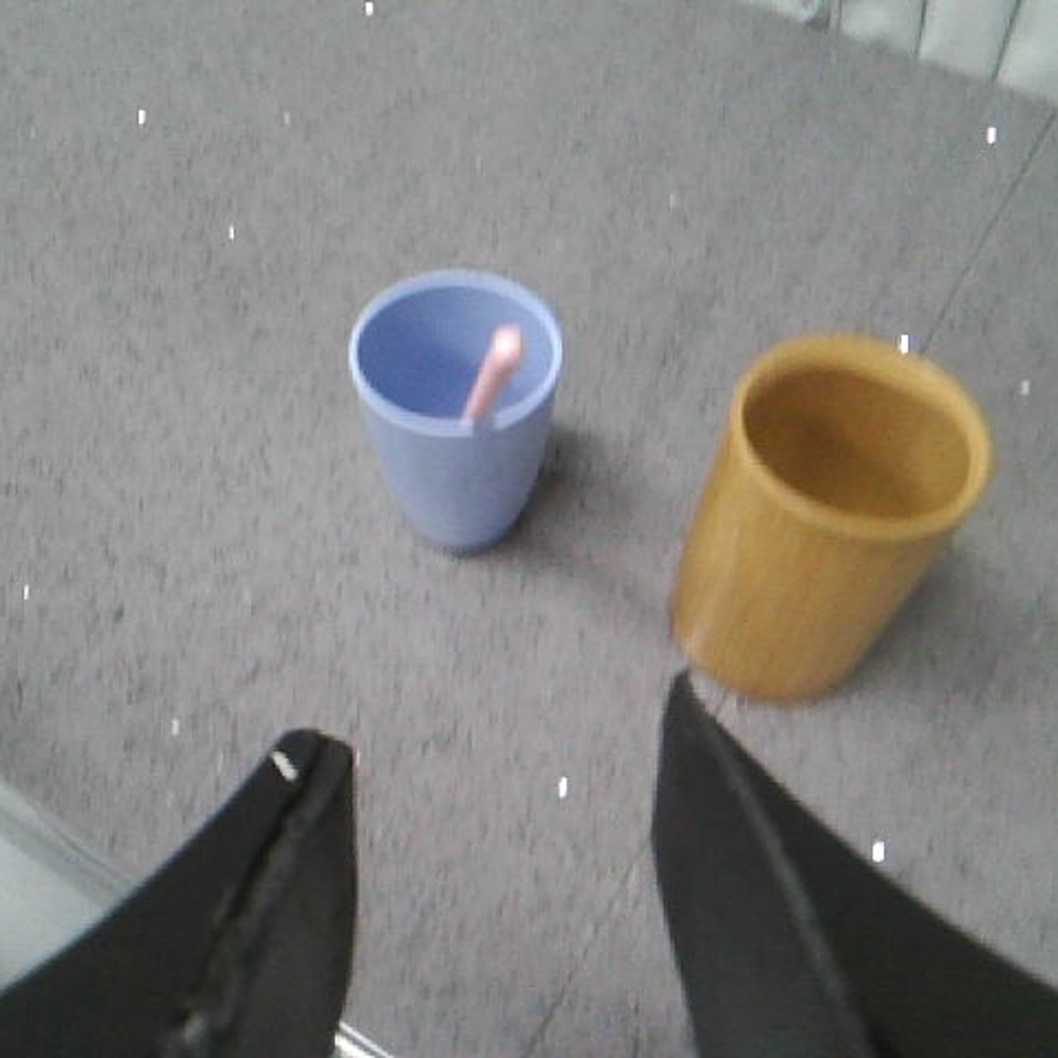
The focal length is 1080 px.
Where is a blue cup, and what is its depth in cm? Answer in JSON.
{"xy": [463, 479], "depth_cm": 40.5}
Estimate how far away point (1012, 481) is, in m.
0.493
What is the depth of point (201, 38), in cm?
68.4
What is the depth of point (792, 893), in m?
0.079
